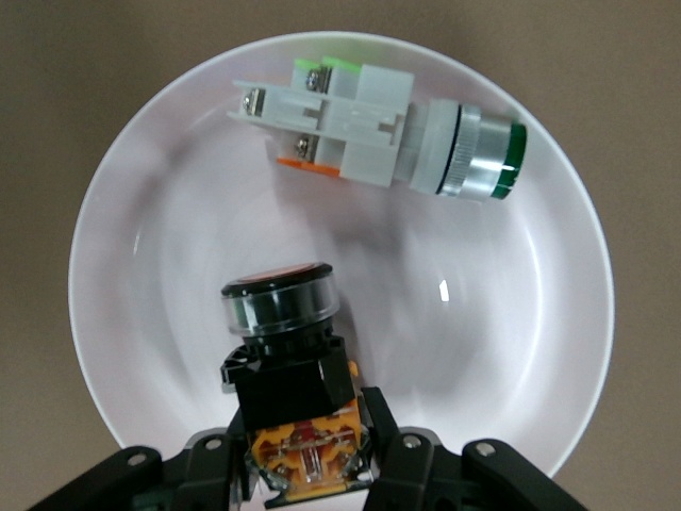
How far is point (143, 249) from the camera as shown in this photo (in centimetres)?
15.7

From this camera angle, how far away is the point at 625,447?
0.498 ft

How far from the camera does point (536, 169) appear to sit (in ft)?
0.415

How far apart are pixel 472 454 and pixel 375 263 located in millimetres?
70

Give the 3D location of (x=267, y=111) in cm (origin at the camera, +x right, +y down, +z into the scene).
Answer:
(-2.0, -4.0, 11.1)

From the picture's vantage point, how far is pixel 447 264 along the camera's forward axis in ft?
0.482

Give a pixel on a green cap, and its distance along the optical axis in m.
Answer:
(512,162), 0.113 m

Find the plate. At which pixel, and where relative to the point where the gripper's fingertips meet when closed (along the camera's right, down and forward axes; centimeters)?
(510, 320), offset (7.0, -3.7, -1.8)

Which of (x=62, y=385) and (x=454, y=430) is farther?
(x=62, y=385)

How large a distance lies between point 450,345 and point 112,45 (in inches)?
6.58

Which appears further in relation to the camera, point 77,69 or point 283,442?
point 77,69

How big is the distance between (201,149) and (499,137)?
10.0 cm

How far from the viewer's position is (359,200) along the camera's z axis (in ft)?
0.485

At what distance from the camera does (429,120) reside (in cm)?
11.3

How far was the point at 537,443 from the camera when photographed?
0.142 meters

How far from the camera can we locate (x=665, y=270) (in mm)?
141

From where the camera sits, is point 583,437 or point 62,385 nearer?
point 583,437

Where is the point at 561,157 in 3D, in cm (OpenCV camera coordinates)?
(6.4, -2.9, 12.0)

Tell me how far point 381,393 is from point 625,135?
121 mm

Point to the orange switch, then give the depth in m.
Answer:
[285, 351], 0.115 m
